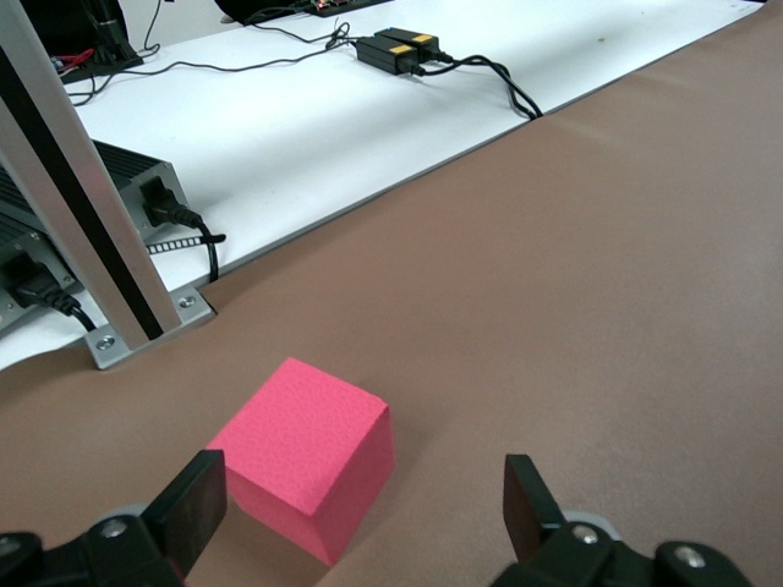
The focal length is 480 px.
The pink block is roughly 81 mm across.
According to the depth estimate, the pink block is 205 mm from the camera.
